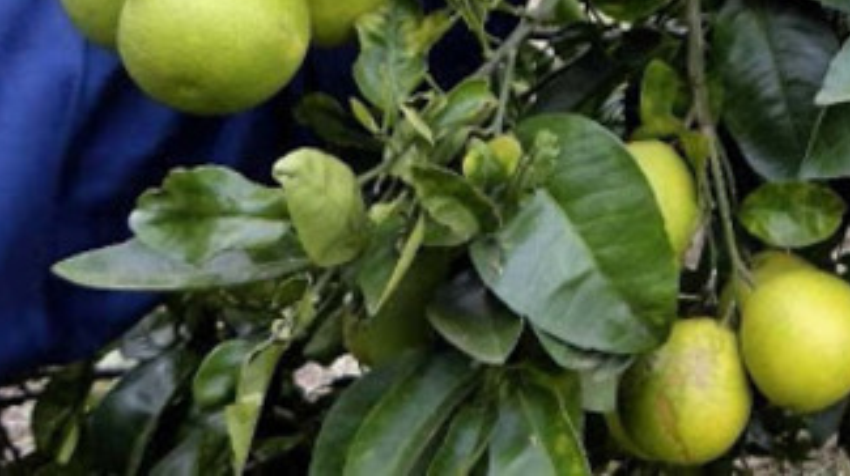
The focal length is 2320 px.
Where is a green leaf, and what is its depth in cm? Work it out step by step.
Pixel: (173, 270)
Edge pixels: (53, 268), (304, 268)
Size in the image = 304 − 53 = 251 px
Real size ≈ 9.6 cm
Distance from the camera = focal length × real size ÷ size in the image = 2320 × 9.6 ÷ 251 = 88.7 cm
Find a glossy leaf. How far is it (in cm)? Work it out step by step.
Pixel: (584, 244)
Edge pixels: (553, 116), (610, 351)
Size in the image = √((610 − 553)² + (351 − 116)²) = 242 px
Real size ≈ 9.1 cm
Distance from the camera = focal length × real size ÷ size in the image = 2320 × 9.1 ÷ 242 = 87.2 cm
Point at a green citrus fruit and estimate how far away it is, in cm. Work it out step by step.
Pixel: (213, 30)
Edge pixels: (119, 37), (309, 22)
Size in the image = √((309 − 119)² + (37 − 22)²) = 191 px
Real size ≈ 7.2 cm
Distance from the camera = focal length × real size ÷ size in the image = 2320 × 7.2 ÷ 191 = 87.5 cm
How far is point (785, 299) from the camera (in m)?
0.965
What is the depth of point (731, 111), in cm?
100.3
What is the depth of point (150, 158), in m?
0.969
